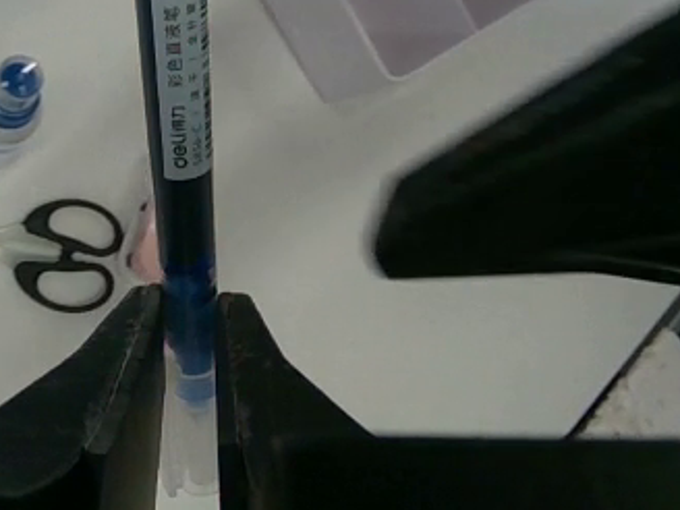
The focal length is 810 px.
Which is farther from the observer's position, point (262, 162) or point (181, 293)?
point (262, 162)

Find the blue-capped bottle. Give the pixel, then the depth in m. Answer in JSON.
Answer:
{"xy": [5, 100], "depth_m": 0.283}

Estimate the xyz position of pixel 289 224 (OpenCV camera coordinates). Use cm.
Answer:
(-3.0, -1.8, 47.2)

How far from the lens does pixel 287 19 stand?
0.463m

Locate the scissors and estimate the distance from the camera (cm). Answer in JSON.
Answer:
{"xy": [54, 253], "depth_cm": 40.2}

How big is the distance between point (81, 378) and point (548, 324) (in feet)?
1.631

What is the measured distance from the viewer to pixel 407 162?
1.690 feet

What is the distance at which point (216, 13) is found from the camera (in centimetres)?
45.5

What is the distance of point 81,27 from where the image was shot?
416 millimetres

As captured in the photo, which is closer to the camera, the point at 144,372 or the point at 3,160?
the point at 144,372

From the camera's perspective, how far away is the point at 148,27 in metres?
0.102

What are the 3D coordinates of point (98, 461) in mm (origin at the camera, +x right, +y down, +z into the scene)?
(-22, 19, 72)

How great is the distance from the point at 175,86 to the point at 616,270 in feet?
0.195

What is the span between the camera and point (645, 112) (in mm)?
77

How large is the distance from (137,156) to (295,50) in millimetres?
117

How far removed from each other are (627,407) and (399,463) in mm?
597

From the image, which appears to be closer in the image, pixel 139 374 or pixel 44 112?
pixel 139 374

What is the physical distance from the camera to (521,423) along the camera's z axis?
1.798 ft

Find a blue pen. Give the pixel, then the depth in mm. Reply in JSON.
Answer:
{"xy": [171, 19], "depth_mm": 101}

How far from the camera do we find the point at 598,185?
0.082 meters
